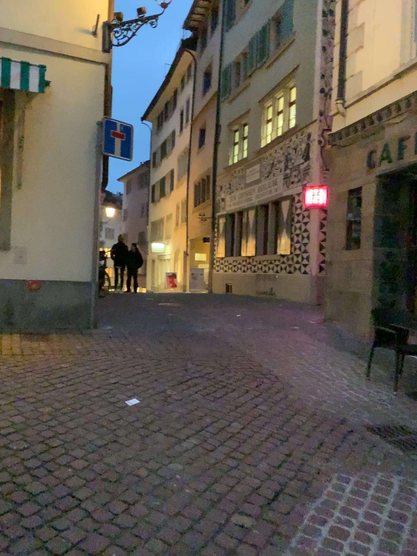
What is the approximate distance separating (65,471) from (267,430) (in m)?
1.54

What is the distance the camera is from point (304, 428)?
3615mm

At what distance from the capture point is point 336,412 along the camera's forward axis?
159 inches

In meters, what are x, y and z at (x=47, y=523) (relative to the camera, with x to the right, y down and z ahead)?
(-0.74, 1.17, 2.14)

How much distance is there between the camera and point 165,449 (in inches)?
118

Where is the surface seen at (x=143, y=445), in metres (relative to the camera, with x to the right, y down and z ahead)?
(-0.42, 1.14, 3.02)

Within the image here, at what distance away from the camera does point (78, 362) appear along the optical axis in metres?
4.72

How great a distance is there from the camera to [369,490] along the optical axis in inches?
107

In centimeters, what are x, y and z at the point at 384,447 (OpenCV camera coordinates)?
(131, 130, 341)

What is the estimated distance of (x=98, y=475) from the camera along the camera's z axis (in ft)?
8.50

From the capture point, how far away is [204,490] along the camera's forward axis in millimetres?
2566

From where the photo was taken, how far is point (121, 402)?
374 cm

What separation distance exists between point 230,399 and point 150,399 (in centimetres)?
72

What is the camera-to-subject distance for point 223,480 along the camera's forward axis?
2701 millimetres
